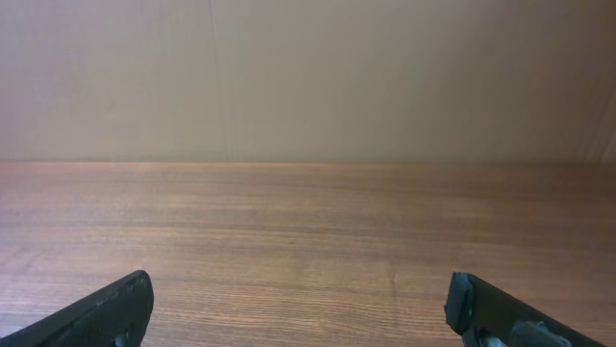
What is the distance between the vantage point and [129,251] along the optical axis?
40.0 centimetres

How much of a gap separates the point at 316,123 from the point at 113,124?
1.390 feet

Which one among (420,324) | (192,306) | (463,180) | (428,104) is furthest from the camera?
(428,104)

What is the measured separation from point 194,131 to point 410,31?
1.464 ft

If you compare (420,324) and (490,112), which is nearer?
(420,324)

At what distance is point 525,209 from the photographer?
0.45 metres

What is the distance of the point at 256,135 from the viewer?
63.0 cm

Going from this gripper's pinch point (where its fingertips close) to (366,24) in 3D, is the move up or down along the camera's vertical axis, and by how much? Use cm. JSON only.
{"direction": "up", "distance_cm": 28.4}

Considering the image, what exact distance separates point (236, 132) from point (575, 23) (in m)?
0.61

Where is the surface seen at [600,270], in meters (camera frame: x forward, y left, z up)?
(0.342, -0.326, -0.108)

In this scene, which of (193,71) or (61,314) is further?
(193,71)

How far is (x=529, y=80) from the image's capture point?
0.54 metres

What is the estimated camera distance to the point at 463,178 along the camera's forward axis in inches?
21.46

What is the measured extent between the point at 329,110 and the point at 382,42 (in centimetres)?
14.8

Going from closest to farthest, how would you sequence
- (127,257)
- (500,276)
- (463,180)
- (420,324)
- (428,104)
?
(420,324), (500,276), (127,257), (463,180), (428,104)

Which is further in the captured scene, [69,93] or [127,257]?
[69,93]

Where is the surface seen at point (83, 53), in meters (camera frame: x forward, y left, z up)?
(0.585, 0.420, 0.226)

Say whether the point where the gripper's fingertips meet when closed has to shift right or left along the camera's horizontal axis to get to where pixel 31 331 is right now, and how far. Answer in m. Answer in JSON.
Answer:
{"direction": "left", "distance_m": 0.052}

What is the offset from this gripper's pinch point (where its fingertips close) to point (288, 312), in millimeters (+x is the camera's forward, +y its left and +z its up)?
(212, 16, -103)

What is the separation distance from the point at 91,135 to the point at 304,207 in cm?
50.9

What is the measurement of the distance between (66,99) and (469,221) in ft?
2.53

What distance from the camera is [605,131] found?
564 mm

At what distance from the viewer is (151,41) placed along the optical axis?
565mm

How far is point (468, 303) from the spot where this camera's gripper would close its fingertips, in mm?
47

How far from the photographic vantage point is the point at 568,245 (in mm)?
381

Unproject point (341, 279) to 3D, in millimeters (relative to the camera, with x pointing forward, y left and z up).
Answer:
(344, -40, -117)

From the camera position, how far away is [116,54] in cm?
58.0
